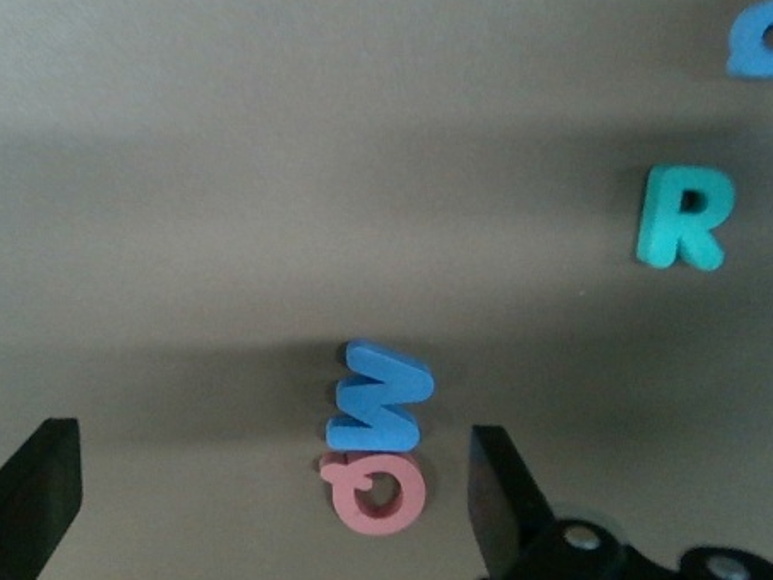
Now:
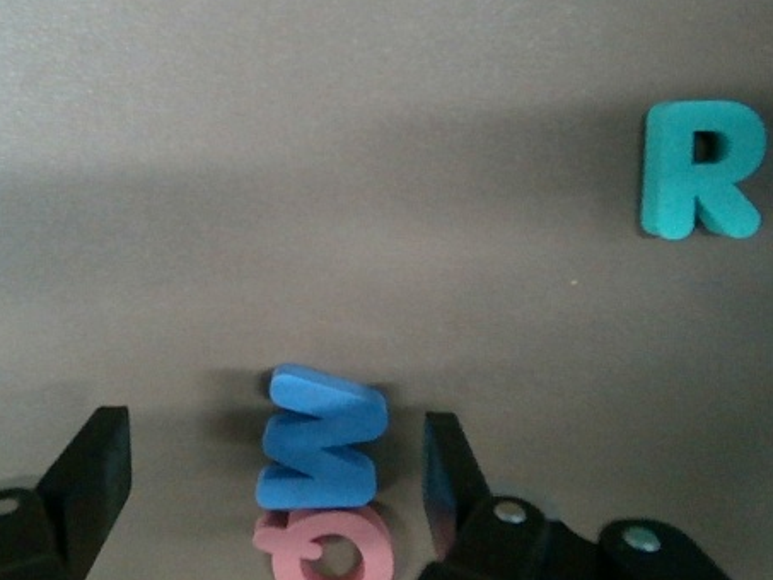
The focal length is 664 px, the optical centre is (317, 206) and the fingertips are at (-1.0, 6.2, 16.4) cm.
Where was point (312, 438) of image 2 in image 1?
[375, 397]
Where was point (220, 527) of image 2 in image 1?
[278, 451]
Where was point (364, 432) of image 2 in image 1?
[415, 395]
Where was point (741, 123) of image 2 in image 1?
[718, 187]
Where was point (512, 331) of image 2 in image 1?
[532, 326]
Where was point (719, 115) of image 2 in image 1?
[703, 179]
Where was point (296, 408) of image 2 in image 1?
[366, 373]
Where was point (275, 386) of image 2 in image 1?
[352, 356]
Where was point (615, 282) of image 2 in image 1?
[614, 296]
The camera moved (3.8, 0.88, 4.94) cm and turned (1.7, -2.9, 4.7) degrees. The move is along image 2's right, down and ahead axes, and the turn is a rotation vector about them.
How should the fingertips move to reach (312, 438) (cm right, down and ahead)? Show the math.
Same point in image 1: (375, 397)
Lens distortion: small
Without the rotation = (375, 397) rotated by (-1.7, 2.9, -4.7) degrees = (426, 413)
Shift in x = 426 - 312 = 114 px
Pixels from centre = 426 - 317 = 109 px
Depth = (focal length * move right - pixels from centre * move ahead) / shift = (664 * 3.8 - 109 * 4.94) / 114 = (2523.2 - 538.46) / 114 = 1984.74 / 114 = 17.4 cm
Right of the camera = (x - centre x) * depth / focal length = (312 - 317) * 17.4 / 664 = -0.1 cm
Down from the camera = (y - centre y) * depth / focal length = (438 - 206) * 17.4 / 664 = 6.1 cm
Offset = (right, down, depth) - fingertips = (-0.1, 6.1, 17.4) - (-1.0, 6.2, 16.4) = (0.9, -0.1, 1.0) cm
If I closed now, would that point be between the fingertips? maybe
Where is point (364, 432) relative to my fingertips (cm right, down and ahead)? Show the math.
Same point in image 1: (415, 395)
Lens distortion: small
Without the rotation = (415, 395) rotated by (-1.7, 2.9, -4.7) degrees = (467, 408)
Shift in x = 467 - 364 = 103 px
Pixels from centre = 467 - 317 = 150 px
Depth = (focal length * move right - pixels from centre * move ahead) / shift = (664 * 3.8 - 150 * 4.94) / 103 = (2523.2 - 741) / 103 = 1782.2 / 103 = 17.3 cm
Right of the camera = (x - centre x) * depth / focal length = (364 - 317) * 17.3 / 664 = 1.2 cm
Down from the camera = (y - centre y) * depth / focal length = (432 - 206) * 17.3 / 664 = 5.9 cm
Offset = (right, down, depth) - fingertips = (1.2, 5.9, 17.3) - (-1.0, 6.2, 16.4) = (2.2, -0.3, 0.9) cm
If I closed now, would that point be between the fingertips? maybe
